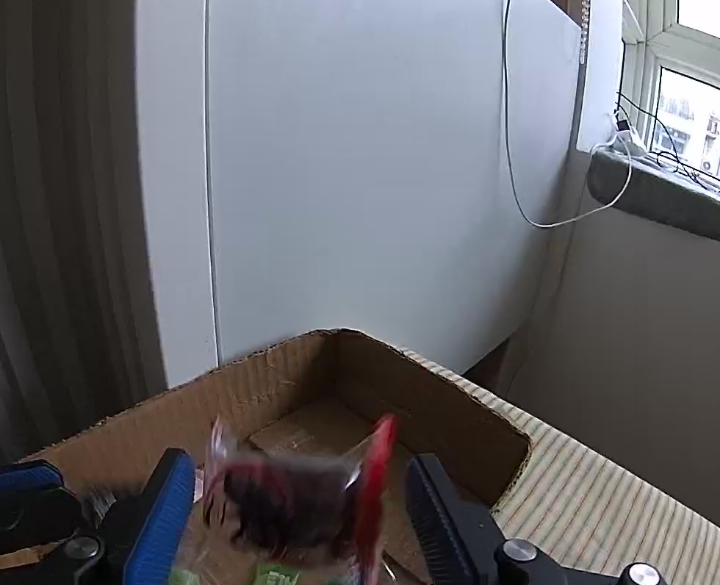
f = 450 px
Looking through the camera, pixel (604, 538) is about 24 cm away.
Of the two, pixel (239, 309) and pixel (246, 103), the farther is pixel (239, 309).
In the real scene, pixel (425, 320) and pixel (604, 538) are separated by 28 cm, point to point.
